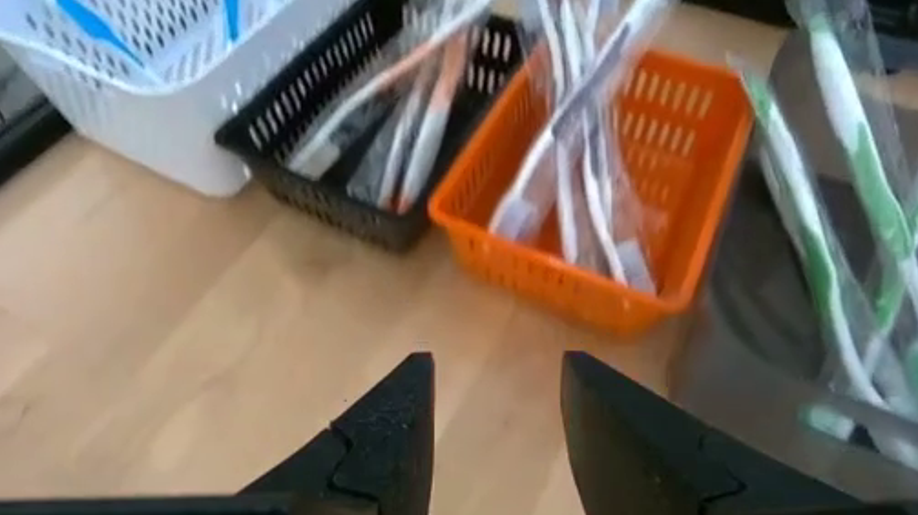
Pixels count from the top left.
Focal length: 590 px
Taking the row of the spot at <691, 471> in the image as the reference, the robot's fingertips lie above it.
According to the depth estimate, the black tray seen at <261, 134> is 306 mm from the camera.
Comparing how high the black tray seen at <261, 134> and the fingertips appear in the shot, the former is higher.
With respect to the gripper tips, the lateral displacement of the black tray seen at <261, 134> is 103 mm left.
